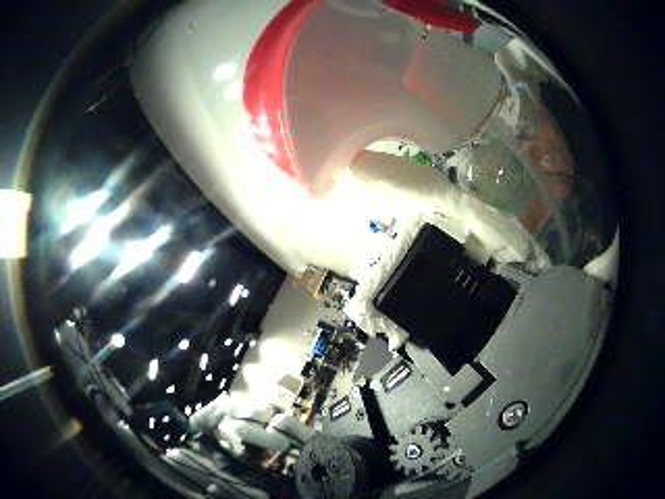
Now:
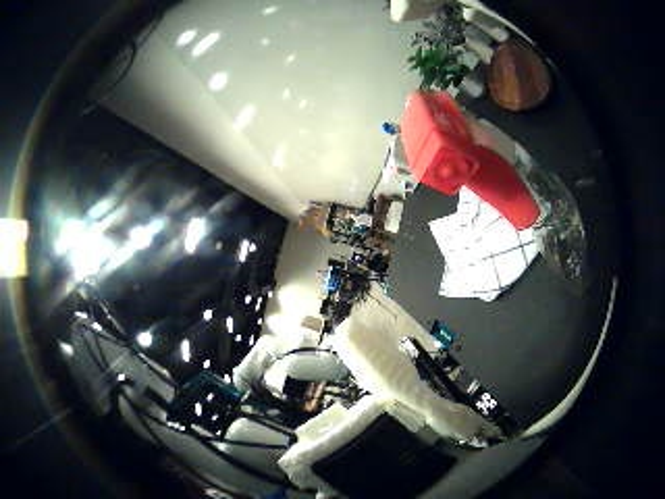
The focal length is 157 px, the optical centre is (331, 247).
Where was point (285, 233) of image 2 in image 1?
[280, 287]
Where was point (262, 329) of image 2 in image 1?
[236, 376]
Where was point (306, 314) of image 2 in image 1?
[285, 373]
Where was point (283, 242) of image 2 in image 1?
[276, 294]
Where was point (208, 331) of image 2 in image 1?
[181, 361]
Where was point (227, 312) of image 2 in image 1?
[204, 349]
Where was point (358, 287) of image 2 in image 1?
[344, 356]
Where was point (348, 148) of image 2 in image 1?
[344, 228]
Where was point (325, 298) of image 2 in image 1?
[309, 360]
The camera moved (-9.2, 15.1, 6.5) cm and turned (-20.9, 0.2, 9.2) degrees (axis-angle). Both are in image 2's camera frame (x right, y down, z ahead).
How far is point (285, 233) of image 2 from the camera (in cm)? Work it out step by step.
In image 1: (280, 287)
Lens distortion: small
Corrected for the turn = (280, 287) rotated by (20.9, -0.2, -9.2) degrees = (283, 236)
Shift in y = 236 - 233 = 3 px, too small to triangulate
Estimated depth ≈ 705.6 cm
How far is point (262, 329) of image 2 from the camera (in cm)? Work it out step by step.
In image 1: (236, 376)
Lens distortion: too large to triangulate
Estimated depth ≈ 630.1 cm
